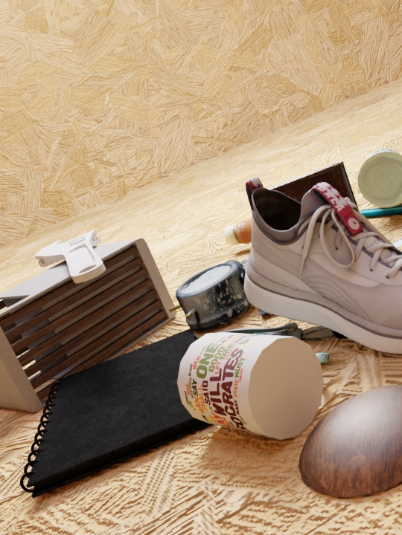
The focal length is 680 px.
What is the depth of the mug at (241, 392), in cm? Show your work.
Opposite edges: (177, 385), (322, 385)
Physical size across the line of sight ≈ 11.6 cm
Size in the image = 322 - 177 = 145 px
Depth = focal length × physical size / size in the image = 680 × 11.6 / 145 = 54.4 cm
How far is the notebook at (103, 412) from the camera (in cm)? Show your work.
Opposite edges: (22, 487), (193, 334)
Physical size across the line of sight ≈ 22.5 cm
Size in the image = √((193 - 22)² + (487 - 334)²) = 229 px
Depth = focal length × physical size / size in the image = 680 × 22.5 / 229 = 66.8 cm
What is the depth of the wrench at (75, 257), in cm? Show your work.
Opposite edges: (35, 257), (98, 238)
Physical size across the line of sight ≈ 8.1 cm
Size in the image = √((98 - 35)² + (257 - 238)²) = 66 px
Depth = focal length × physical size / size in the image = 680 × 8.1 / 66 = 83.5 cm
